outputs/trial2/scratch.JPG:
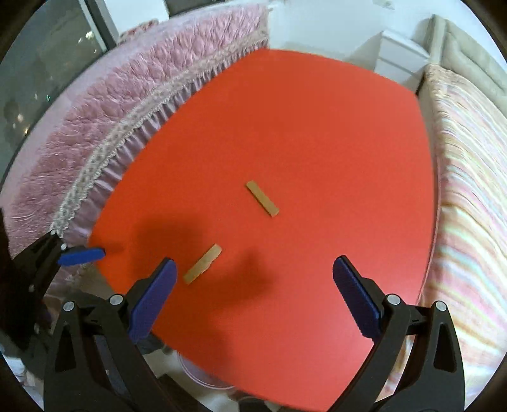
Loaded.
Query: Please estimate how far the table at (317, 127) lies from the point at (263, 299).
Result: ~11.0 inches
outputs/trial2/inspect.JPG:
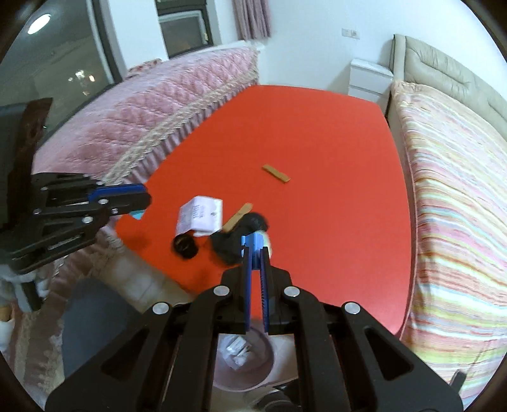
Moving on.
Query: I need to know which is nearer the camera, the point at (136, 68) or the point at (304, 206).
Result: the point at (304, 206)
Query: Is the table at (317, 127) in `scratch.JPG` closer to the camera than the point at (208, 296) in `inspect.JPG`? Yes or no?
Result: no
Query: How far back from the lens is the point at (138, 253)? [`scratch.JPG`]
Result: ~9.9 inches
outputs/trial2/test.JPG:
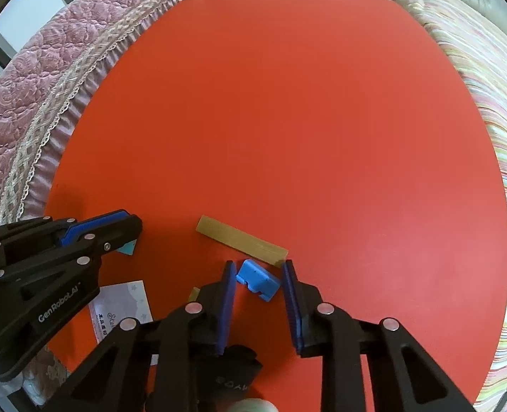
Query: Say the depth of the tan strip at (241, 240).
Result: ~5.4 inches
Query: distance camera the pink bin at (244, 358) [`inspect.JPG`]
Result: ~19.3 inches
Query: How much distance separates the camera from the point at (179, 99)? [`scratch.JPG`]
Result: ~15.4 inches
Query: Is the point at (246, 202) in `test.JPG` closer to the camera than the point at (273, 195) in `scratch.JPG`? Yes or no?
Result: yes
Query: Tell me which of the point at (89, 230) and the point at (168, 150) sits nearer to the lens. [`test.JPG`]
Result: the point at (89, 230)
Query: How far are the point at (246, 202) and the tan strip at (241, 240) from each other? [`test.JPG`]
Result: ~1.0 inches
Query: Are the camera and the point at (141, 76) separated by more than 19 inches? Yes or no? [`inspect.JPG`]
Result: yes
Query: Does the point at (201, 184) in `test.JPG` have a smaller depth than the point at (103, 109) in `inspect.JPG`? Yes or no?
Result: yes
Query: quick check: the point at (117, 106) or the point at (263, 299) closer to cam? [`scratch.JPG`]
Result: the point at (263, 299)
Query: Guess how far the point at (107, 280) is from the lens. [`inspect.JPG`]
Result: ~16.0 inches
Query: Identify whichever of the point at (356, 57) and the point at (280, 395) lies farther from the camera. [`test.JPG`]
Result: the point at (356, 57)
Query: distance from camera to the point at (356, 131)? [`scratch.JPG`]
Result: ~11.5 inches
